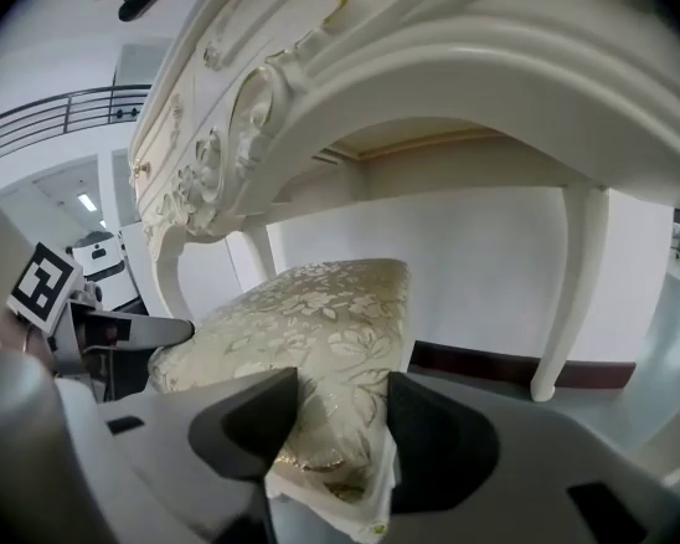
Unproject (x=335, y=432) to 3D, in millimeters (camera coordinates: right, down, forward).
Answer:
(-2, 76, 71)

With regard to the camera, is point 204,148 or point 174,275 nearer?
point 204,148

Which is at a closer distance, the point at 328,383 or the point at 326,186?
the point at 328,383

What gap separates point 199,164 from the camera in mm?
108

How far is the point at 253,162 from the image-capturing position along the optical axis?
0.284ft

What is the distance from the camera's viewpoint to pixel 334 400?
0.083 metres

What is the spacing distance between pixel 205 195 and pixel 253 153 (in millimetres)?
63

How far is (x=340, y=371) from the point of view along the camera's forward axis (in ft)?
0.310

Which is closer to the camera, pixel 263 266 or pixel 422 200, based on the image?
pixel 422 200

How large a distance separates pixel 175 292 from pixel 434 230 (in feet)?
2.313

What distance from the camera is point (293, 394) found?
3.31 inches

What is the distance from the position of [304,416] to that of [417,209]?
462mm

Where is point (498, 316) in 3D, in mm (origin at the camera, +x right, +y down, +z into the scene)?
(413, 111, 392)

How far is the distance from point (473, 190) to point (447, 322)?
13.94 inches

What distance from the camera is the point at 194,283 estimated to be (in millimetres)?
959

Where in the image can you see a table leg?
(567,292)

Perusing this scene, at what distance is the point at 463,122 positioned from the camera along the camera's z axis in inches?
7.89

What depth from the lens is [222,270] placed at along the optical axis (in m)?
1.112
